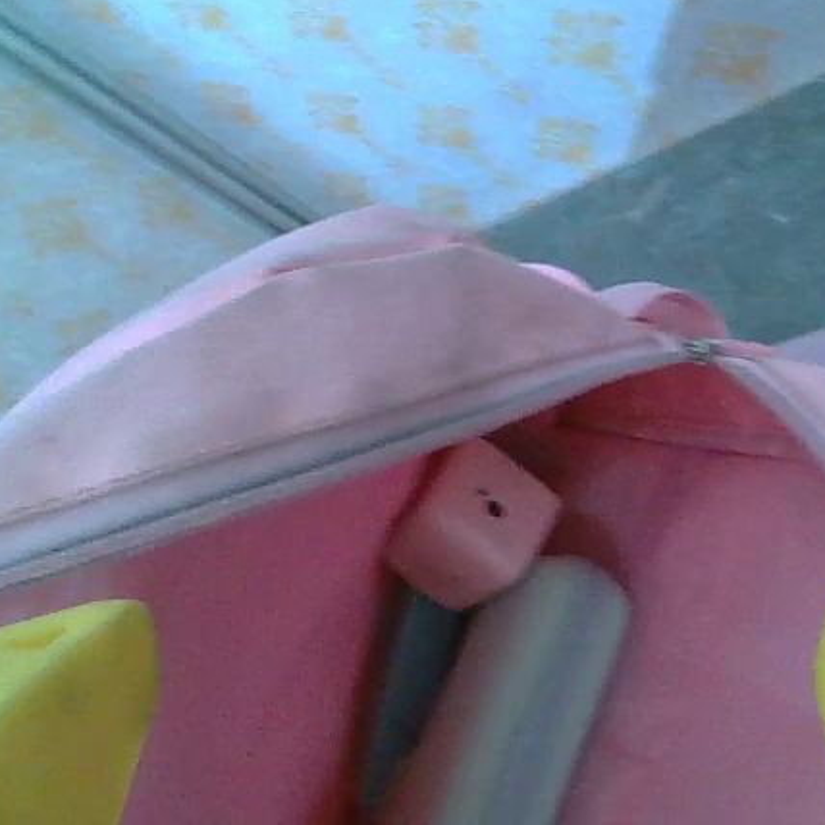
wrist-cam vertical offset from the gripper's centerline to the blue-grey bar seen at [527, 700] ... down: 7.2 in
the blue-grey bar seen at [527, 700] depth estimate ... 11.8 in
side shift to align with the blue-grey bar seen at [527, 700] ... right: 0.6 in
